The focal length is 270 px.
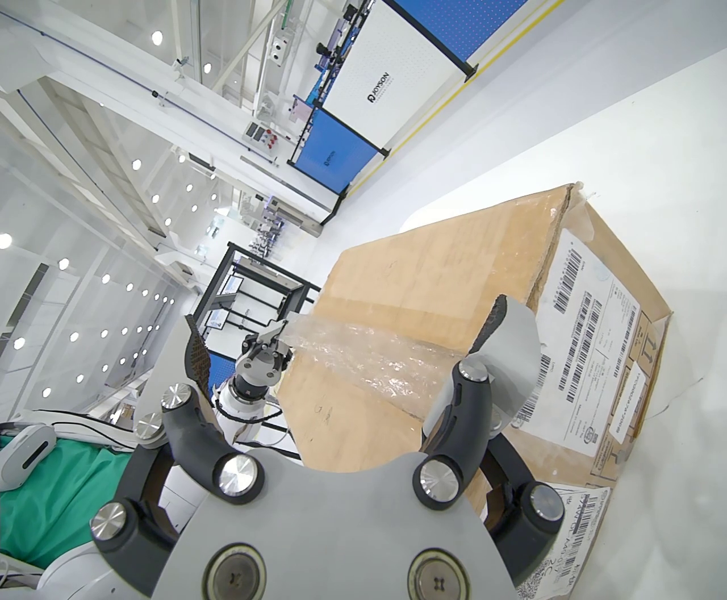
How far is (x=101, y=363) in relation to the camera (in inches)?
195.67

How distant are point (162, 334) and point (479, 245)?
655.7 centimetres

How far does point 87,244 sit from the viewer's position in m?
3.95

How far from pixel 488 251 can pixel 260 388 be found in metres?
0.40

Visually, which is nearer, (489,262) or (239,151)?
(489,262)

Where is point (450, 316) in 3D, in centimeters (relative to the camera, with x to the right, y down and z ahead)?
(5.8, 1.4, 16.7)

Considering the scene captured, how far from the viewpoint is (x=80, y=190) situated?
3.25 meters

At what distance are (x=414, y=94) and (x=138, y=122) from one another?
3423mm

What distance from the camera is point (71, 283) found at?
152.57 inches

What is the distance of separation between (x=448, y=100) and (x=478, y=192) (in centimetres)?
290.8

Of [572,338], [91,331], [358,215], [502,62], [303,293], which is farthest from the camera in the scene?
[91,331]

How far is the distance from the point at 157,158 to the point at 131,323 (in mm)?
3119

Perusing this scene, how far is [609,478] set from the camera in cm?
17.1

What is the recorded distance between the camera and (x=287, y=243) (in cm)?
525.6

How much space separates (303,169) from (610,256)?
16.714 ft

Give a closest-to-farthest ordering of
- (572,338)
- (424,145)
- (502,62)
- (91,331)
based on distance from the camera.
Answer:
1. (572,338)
2. (502,62)
3. (424,145)
4. (91,331)

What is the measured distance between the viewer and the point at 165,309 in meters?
5.43

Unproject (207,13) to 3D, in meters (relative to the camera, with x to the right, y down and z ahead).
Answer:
(-2.101, -4.023, 3.538)

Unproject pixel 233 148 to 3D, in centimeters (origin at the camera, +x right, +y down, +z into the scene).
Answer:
(-176.6, -211.6, 388.4)

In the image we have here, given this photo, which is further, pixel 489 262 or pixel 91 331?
pixel 91 331

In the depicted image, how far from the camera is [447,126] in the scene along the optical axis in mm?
2411

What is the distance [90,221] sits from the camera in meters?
3.86

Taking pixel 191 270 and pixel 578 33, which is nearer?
pixel 578 33
